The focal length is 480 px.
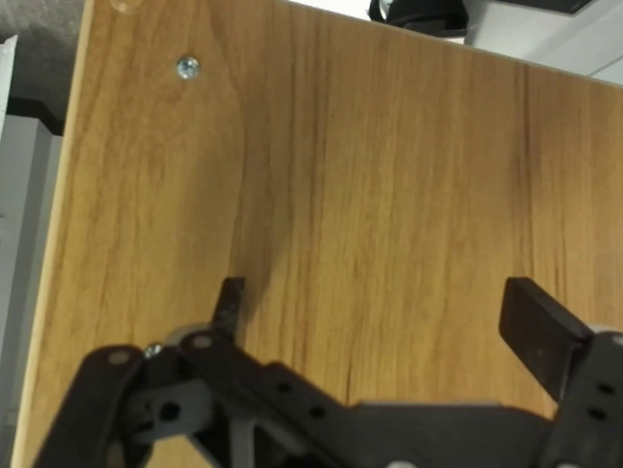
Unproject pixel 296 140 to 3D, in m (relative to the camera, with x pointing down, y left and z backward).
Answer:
(-0.034, 0.006, -0.174)

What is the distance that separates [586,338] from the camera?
0.124 metres

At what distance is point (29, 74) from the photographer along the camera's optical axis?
2.733 meters

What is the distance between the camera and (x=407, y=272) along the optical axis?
0.189 m

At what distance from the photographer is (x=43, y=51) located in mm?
2500

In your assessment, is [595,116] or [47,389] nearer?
[47,389]

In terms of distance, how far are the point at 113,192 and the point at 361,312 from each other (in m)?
0.098

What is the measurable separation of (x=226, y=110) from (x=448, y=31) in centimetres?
83.3

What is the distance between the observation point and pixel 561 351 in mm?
131

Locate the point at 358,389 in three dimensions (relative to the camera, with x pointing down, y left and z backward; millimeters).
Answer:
(57, -17, -176)

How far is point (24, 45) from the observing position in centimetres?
245.8

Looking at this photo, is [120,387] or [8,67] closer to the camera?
[120,387]

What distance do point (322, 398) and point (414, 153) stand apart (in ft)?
0.426

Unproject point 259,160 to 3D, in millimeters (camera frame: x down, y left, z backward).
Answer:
(-26, 18, -168)

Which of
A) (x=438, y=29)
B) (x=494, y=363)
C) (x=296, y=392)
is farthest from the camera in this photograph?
(x=438, y=29)

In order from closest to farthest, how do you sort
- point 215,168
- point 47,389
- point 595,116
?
point 47,389 < point 215,168 < point 595,116

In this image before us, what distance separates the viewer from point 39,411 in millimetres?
131

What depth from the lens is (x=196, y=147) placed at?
157 millimetres

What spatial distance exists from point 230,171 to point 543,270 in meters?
0.139

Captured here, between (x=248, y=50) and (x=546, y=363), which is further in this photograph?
(x=248, y=50)

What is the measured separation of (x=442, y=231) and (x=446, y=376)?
5.7 centimetres

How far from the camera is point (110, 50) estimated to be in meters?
0.145
